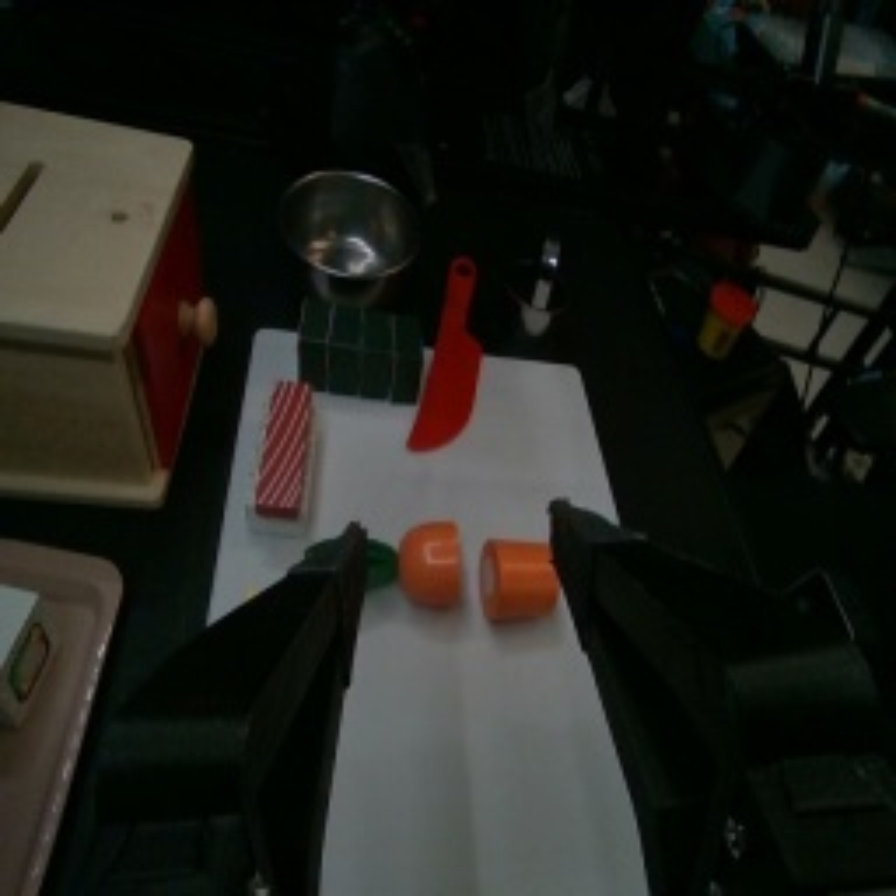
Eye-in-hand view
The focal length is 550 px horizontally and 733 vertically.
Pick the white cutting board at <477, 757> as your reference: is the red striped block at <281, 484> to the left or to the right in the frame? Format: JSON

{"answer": "left"}

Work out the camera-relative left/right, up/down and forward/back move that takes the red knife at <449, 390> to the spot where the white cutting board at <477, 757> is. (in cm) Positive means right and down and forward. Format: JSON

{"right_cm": 1.5, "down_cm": 16.1, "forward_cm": -13.6}

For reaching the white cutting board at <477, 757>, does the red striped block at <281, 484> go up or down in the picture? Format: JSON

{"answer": "down"}

